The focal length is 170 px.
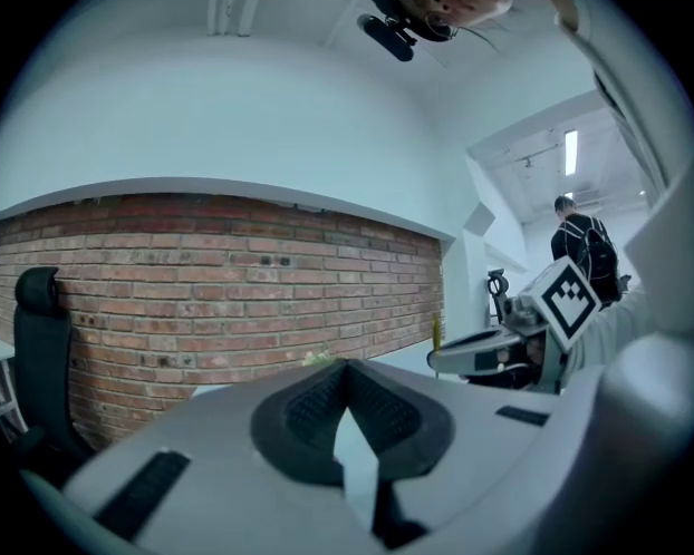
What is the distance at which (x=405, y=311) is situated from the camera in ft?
2.911

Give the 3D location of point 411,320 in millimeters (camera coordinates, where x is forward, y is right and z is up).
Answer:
(903, 363, -245)

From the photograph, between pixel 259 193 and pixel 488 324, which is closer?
pixel 259 193

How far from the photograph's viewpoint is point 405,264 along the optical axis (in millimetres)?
926

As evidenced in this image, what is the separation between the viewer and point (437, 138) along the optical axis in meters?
1.062

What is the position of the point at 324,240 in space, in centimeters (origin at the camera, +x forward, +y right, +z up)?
(69.6, -9.7, 15.8)

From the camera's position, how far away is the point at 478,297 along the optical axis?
3.260 feet

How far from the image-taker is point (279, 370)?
0.550 metres

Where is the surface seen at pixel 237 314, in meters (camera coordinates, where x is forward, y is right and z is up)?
(0.509, -0.374, -0.128)

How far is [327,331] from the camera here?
2.170 feet

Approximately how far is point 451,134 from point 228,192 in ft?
5.240

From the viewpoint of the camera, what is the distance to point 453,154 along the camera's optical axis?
96.6cm

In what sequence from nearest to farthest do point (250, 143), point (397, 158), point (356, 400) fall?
point (356, 400), point (250, 143), point (397, 158)

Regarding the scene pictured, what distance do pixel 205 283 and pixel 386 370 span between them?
0.624 meters

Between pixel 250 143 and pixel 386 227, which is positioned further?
pixel 386 227

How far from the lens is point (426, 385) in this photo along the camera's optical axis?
0.228 feet

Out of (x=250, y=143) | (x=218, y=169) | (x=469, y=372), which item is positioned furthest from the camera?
(x=250, y=143)

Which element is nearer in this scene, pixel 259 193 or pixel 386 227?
pixel 259 193

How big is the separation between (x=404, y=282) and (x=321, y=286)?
0.482 meters

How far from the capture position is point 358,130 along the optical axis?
0.684m

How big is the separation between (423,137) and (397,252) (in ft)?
3.334

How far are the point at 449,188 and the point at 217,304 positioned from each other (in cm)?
148.6

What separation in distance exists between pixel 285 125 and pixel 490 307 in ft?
5.654
